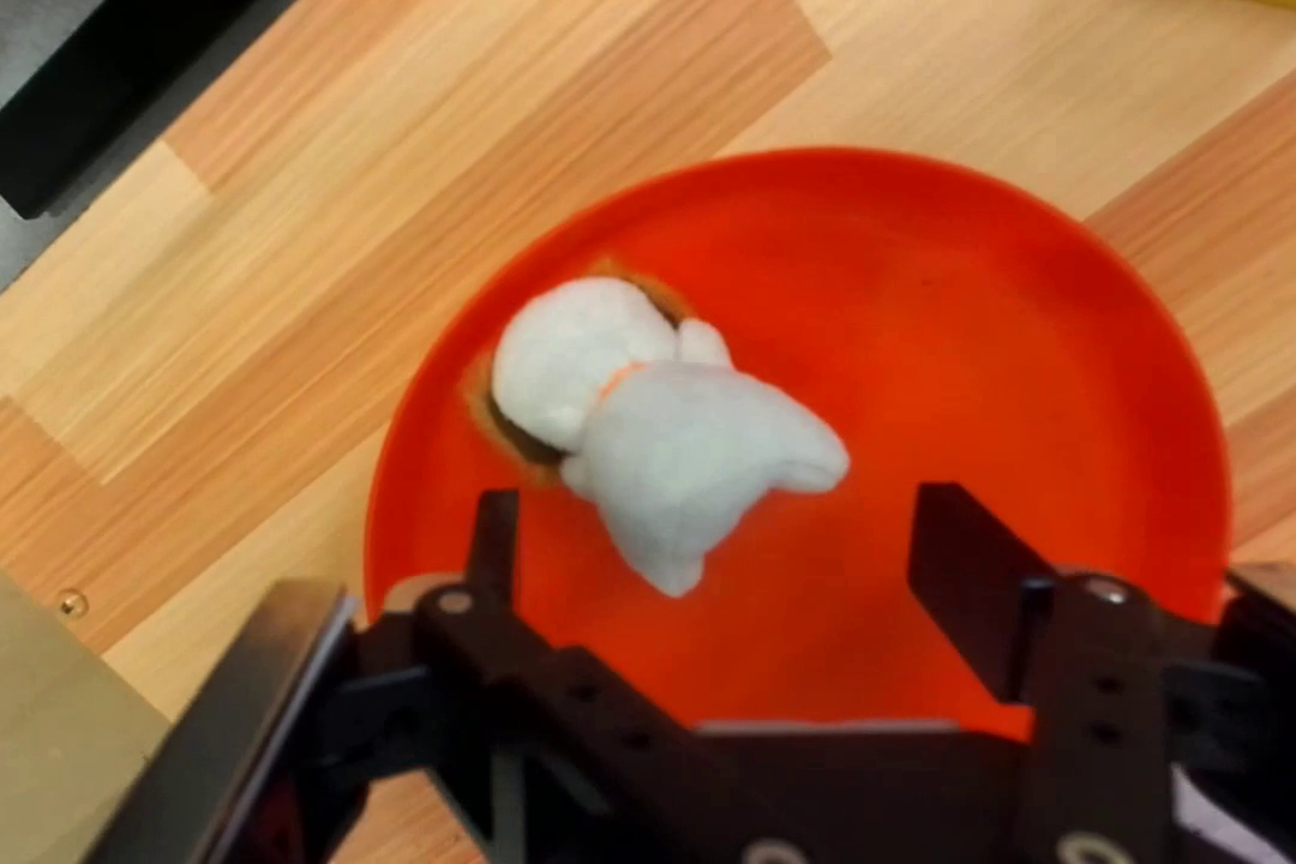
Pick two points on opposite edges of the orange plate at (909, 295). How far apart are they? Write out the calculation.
Real size ~ 17.1 cm
Edge pixels: (392, 423), (1222, 451)
Size in the image = sqrt((1222 - 392)**2 + (451 - 423)**2) = 830 px
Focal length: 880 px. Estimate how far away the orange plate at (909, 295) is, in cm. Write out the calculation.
Distance from the camera = focal length * real size / size in the image = 880 * 17.1 / 830 = 18.1 cm
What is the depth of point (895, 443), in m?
0.20
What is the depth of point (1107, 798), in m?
0.08
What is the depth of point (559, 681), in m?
0.09
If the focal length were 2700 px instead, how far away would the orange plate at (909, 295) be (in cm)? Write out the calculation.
Distance from the camera = focal length * real size / size in the image = 2700 * 17.1 / 830 = 55.6 cm
